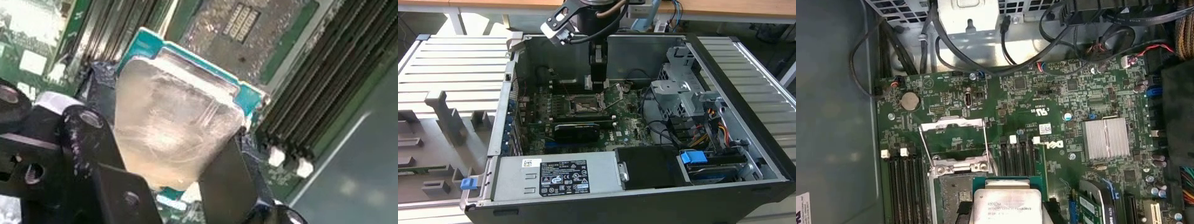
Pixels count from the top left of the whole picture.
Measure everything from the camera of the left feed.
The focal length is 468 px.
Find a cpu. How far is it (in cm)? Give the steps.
Position in the image: (172, 112)
Endpoints: (115, 87), (220, 147)
Size in the image = √((220 - 115)² + (147 - 87)²) = 121 px
True size ≈ 4.0 cm
Depth = focal length · true size / size in the image = 468 · 4.0 / 121 = 15.5 cm
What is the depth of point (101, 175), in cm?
8.9
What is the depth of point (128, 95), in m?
0.141
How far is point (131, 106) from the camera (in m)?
0.143
